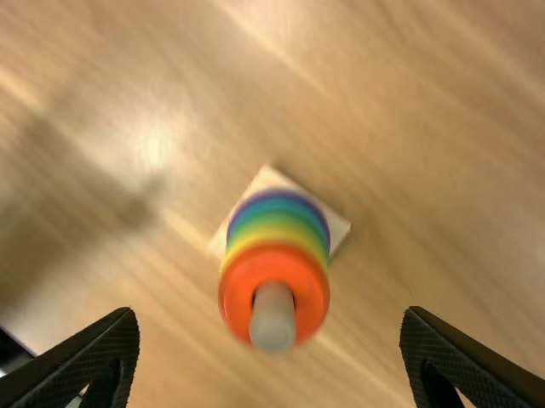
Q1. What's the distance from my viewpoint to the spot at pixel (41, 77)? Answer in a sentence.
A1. The spot at pixel (41, 77) sits about 27.6 cm away.

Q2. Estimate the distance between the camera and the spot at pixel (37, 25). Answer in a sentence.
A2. It's roughly 27.3 cm from the lens.

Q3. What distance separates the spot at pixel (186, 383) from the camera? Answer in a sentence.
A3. Its depth is about 29.5 cm.

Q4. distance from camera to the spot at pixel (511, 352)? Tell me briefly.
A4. Roughly 28.3 cm from the viewpoint.

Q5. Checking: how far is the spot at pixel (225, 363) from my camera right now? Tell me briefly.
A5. About 29.2 cm from the camera.

